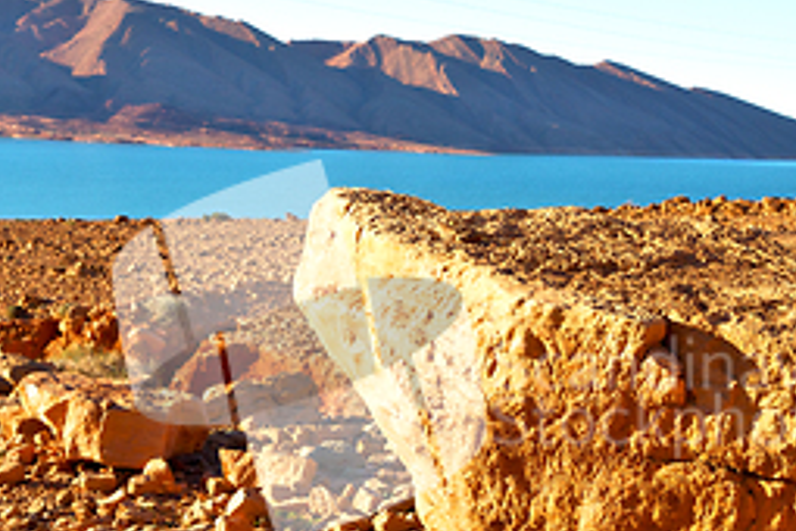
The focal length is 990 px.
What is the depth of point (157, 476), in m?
7.04
